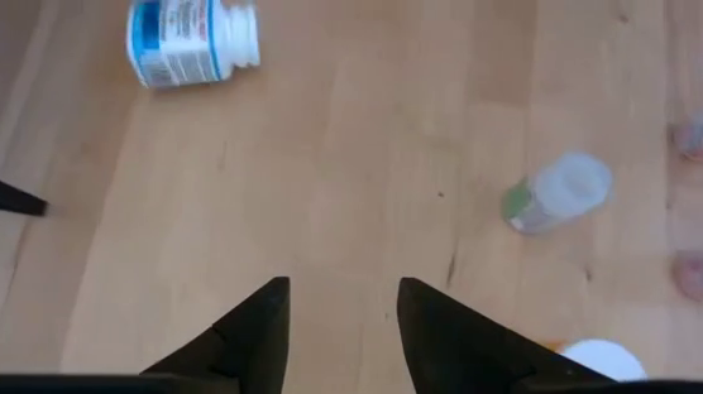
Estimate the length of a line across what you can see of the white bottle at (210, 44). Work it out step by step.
Actual size ≈ 8.6 cm
Endpoints: (127, 44), (257, 44)
Size in the image = 257 - 127 = 130 px
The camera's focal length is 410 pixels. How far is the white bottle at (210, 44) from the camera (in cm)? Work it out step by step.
Depth = focal length * actual size / size in the image = 410 * 8.6 / 130 = 27.1 cm
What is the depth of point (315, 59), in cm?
31.2
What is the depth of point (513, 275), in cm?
27.1
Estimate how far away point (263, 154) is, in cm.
29.4
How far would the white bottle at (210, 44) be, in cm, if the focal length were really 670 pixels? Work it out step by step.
Depth = focal length * actual size / size in the image = 670 * 8.6 / 130 = 44.3 cm
